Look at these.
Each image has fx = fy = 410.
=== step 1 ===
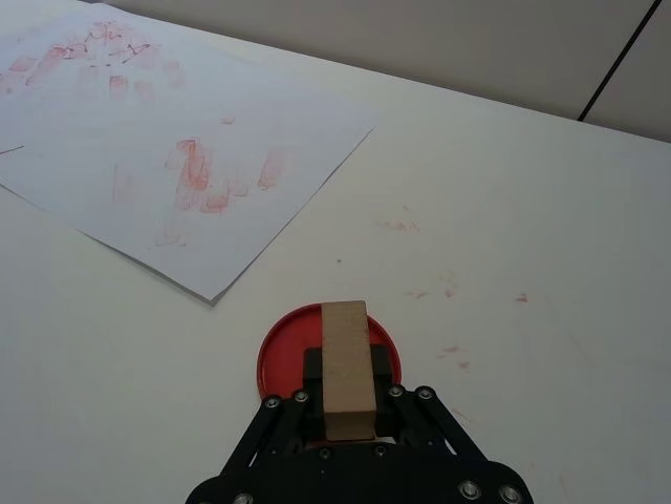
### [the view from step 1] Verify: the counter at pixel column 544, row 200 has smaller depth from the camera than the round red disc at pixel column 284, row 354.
no

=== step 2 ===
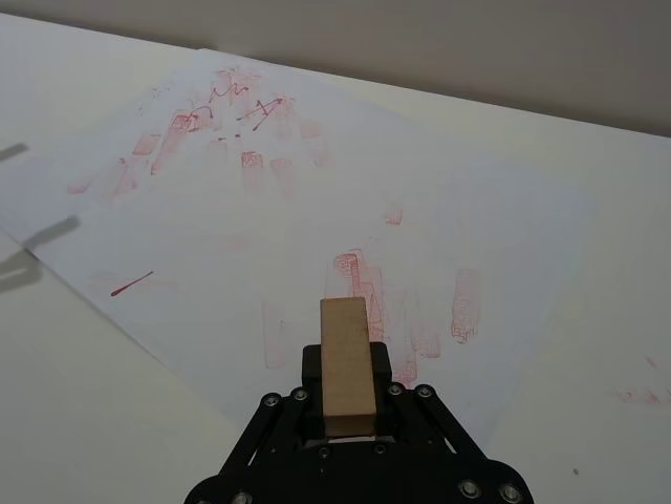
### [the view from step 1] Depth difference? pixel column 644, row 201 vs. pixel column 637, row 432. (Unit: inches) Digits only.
3.8

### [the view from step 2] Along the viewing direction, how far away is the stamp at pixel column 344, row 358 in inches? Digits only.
5.9

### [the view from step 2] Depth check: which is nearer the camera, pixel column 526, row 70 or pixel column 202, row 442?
pixel column 202, row 442

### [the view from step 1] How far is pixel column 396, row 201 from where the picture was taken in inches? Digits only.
11.0

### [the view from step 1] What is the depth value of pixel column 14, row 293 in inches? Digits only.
8.3

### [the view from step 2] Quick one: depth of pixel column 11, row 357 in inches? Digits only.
7.3

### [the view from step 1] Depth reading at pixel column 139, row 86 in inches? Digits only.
12.1

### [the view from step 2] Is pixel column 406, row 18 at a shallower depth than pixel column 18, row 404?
no

